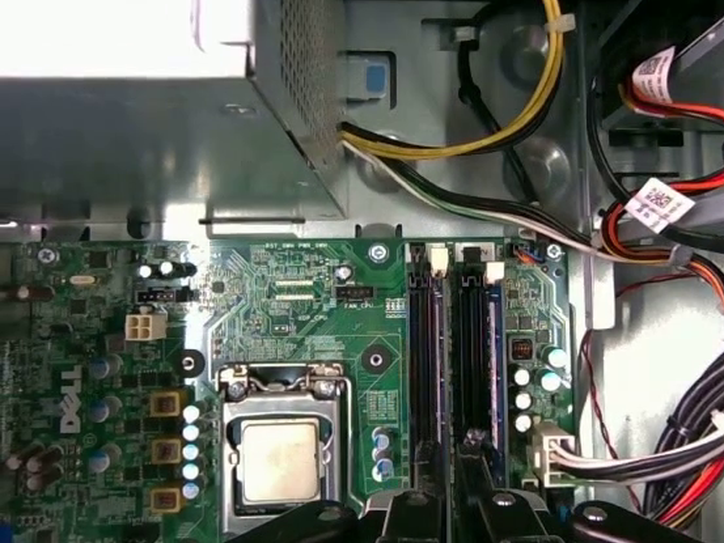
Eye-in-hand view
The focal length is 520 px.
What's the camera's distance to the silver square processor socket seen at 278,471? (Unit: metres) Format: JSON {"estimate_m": 0.20}
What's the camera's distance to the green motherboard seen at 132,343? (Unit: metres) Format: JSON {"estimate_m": 0.21}
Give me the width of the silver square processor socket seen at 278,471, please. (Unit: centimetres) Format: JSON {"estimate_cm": 3}
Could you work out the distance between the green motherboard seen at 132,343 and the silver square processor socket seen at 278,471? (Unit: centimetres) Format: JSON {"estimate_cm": 8}
